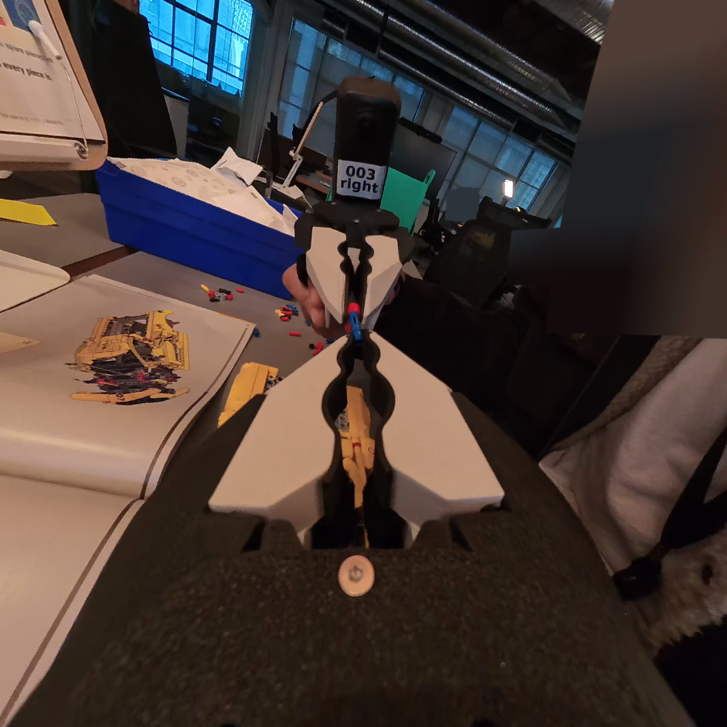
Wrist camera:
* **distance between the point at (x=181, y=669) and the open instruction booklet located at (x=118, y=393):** 9 in.
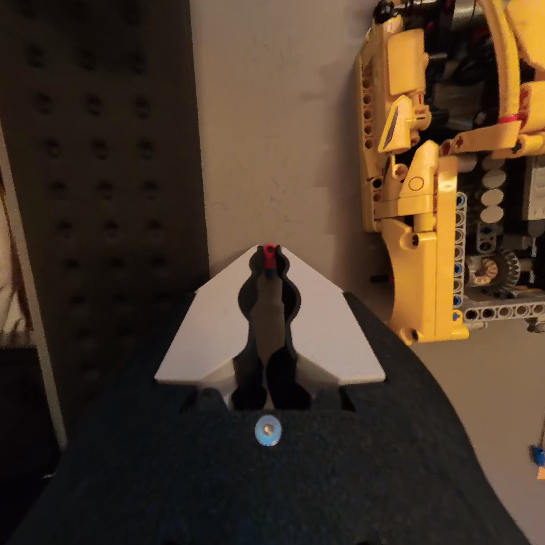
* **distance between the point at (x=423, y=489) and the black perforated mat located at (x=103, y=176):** 7 in.
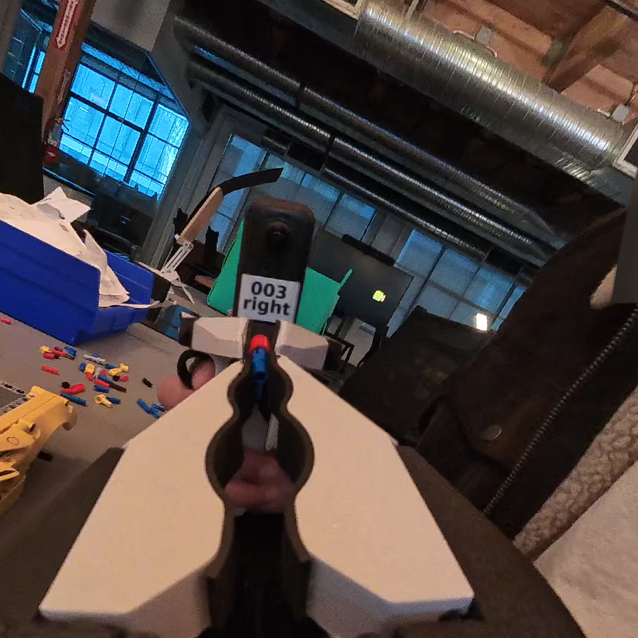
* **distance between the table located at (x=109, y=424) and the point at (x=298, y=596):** 14 in.
